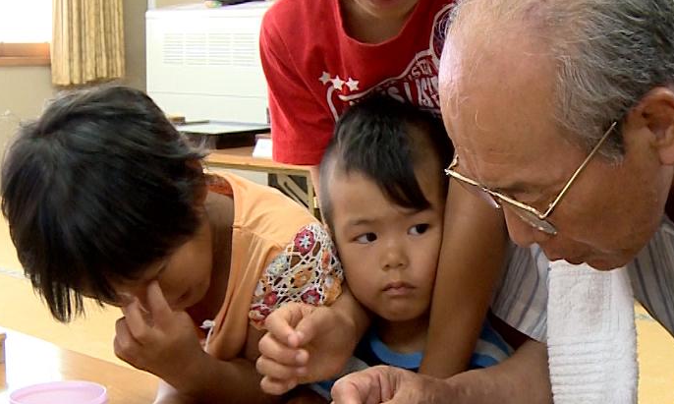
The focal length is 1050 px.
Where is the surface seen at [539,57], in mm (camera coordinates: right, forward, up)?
(194, 990, 138)

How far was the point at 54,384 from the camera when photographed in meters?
1.35

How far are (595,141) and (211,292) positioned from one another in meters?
0.71

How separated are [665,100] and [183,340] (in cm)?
64

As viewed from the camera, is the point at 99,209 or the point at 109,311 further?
the point at 109,311

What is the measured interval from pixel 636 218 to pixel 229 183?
716 millimetres

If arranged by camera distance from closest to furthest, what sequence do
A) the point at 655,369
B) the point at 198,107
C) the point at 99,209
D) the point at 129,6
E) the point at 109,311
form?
1. the point at 99,209
2. the point at 655,369
3. the point at 109,311
4. the point at 198,107
5. the point at 129,6

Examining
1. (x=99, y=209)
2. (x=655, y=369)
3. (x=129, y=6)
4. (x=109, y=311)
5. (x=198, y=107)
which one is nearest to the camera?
(x=99, y=209)

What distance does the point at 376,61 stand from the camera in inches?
61.7

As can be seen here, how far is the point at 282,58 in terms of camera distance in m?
1.69

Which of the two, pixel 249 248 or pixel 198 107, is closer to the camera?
pixel 249 248

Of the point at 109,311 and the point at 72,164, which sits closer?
the point at 72,164

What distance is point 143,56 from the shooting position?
7144mm

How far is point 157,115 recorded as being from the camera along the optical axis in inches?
55.7

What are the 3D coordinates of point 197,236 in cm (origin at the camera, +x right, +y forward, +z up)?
(-18, 141, -4)

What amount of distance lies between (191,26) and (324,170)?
14.3ft

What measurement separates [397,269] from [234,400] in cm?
27

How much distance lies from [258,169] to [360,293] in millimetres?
2866

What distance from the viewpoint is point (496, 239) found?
4.56 feet

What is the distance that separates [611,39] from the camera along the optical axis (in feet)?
3.26

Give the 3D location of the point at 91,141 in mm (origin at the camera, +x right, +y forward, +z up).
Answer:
(-296, 1335, 75)

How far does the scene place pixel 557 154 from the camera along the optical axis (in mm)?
1024

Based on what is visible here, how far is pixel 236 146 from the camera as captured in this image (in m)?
4.77
